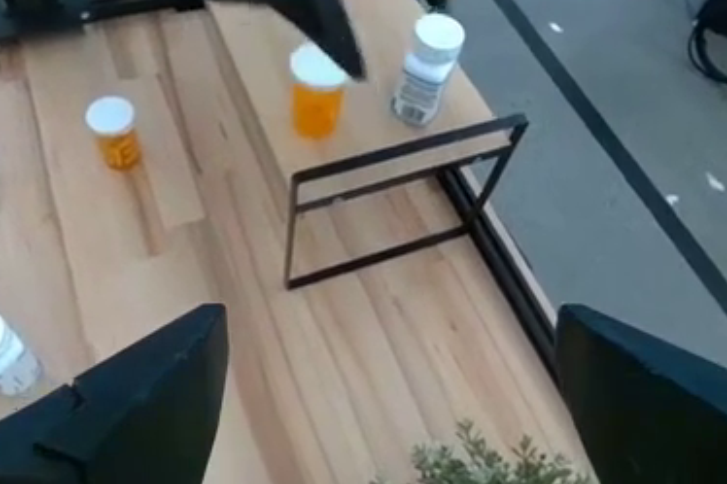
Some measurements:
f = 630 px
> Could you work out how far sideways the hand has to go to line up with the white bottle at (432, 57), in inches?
Roughly 2 in to the right for the white bottle at (432, 57).
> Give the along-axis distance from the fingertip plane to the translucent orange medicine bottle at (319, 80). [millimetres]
375 mm along the approach axis.
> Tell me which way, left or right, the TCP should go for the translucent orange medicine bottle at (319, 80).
Looks like left.
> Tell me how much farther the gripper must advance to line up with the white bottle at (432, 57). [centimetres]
39 cm forward.
